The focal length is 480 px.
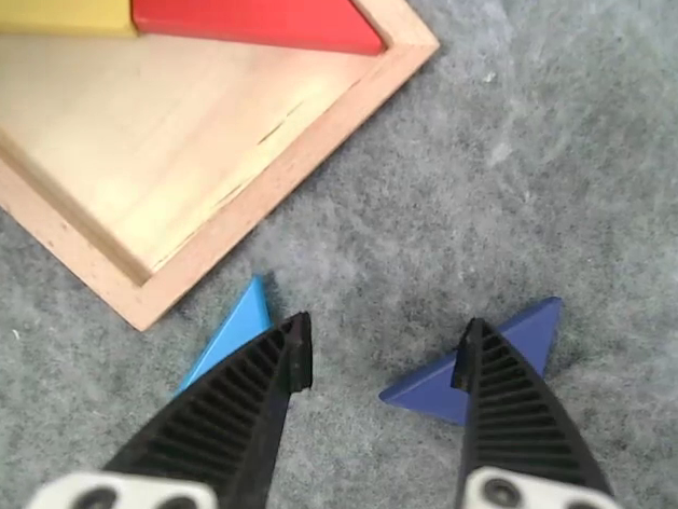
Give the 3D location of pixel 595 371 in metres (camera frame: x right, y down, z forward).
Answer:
(0.089, 0.041, 0.168)

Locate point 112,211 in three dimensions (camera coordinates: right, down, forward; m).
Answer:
(-0.067, -0.013, 0.146)

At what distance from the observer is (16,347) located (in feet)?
0.491

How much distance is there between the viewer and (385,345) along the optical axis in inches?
6.29

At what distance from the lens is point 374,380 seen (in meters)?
0.161

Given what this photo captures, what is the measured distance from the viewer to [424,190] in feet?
0.507

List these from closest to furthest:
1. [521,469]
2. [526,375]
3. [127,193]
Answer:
[521,469]
[526,375]
[127,193]

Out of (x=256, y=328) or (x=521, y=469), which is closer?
(x=521, y=469)

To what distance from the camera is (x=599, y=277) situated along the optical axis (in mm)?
165

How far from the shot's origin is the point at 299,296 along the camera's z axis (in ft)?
0.510

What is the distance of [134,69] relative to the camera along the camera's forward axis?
14.2 centimetres

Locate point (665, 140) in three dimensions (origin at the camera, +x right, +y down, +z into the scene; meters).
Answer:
(0.109, -0.038, 0.160)

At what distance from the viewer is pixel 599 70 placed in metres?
0.155

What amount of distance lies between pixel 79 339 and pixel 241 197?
66 mm

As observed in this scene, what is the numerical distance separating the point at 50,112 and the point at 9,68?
16mm

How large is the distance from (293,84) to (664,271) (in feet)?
0.457

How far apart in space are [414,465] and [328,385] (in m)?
0.041

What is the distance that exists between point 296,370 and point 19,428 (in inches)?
3.96

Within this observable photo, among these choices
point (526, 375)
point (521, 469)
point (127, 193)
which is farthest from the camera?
point (127, 193)

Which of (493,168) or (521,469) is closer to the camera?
(521,469)

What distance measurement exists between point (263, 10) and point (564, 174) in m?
0.106

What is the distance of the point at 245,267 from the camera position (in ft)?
0.503

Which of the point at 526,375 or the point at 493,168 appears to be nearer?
the point at 526,375
